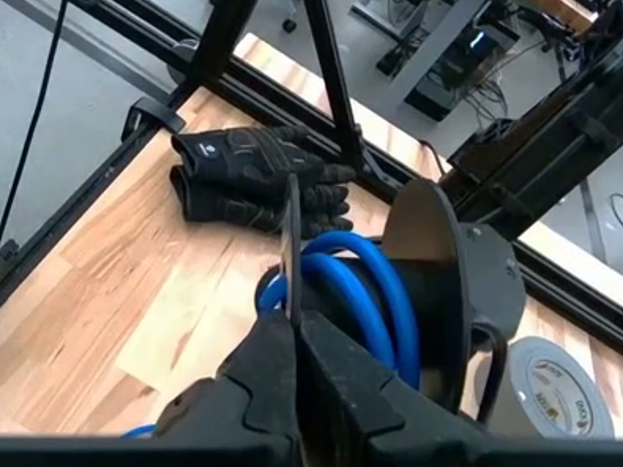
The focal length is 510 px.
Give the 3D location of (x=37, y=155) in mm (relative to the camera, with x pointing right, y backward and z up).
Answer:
(-779, -1362, 223)

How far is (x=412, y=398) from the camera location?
0.07 meters

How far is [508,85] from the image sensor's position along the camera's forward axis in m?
3.36

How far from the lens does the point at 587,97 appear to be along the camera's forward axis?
0.34 meters

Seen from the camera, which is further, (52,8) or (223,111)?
(52,8)

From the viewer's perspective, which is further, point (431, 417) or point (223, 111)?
point (223, 111)

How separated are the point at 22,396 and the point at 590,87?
42.4cm

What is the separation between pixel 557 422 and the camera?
54.2cm

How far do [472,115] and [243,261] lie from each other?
8.656 ft

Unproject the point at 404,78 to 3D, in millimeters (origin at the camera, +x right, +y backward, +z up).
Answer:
(409, -2384, 699)

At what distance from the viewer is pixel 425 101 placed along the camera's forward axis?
2.62 m

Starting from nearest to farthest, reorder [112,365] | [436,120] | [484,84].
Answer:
[112,365] → [436,120] → [484,84]

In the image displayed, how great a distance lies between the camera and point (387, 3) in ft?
10.38

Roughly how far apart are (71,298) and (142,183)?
153 mm

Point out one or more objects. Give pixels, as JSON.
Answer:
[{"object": "thin black strand", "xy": [30, 133]}]

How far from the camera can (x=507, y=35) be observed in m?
2.35

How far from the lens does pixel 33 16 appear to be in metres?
1.69

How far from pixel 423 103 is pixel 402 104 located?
102 millimetres
